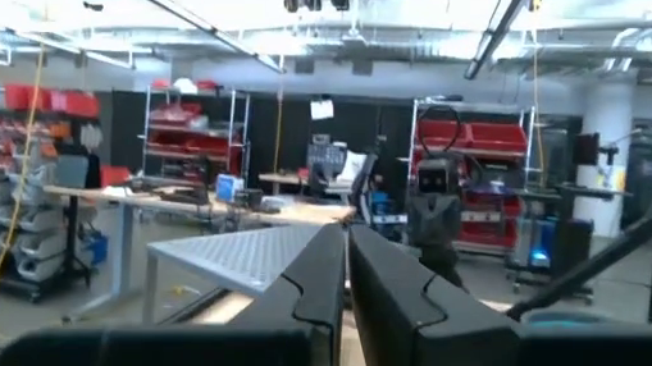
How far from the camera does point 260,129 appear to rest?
16.694 feet

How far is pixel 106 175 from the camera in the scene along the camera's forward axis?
2.589 meters

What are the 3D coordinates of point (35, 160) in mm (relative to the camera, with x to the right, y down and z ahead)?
(-1863, -143, 2558)

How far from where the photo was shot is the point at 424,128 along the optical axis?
4509 mm

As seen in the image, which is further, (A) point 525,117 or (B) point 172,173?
(B) point 172,173

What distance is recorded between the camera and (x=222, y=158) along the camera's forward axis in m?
5.020

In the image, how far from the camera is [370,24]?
4.454 m

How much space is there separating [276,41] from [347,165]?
1.827 meters

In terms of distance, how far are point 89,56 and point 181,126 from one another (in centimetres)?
147.8

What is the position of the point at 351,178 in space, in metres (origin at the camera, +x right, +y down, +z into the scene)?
(0.251, -0.046, 4.192)

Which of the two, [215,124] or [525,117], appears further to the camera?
[215,124]

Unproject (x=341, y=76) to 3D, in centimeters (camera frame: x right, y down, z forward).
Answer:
(18.0, -130.2, 503.8)

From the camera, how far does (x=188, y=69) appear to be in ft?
16.955

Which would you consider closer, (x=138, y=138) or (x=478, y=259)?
(x=478, y=259)

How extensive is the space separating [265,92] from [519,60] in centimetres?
297.7

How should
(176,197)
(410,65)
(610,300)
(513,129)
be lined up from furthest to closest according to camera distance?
(410,65) → (513,129) → (610,300) → (176,197)

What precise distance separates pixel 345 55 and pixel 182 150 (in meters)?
2.303

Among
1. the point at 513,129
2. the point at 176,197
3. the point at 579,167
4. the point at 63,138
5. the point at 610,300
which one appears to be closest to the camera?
the point at 176,197

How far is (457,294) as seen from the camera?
6.8cm

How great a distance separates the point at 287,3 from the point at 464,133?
2267 millimetres

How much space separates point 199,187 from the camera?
2.569m

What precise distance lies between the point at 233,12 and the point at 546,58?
3.482 metres

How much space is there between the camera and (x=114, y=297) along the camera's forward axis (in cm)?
273.7
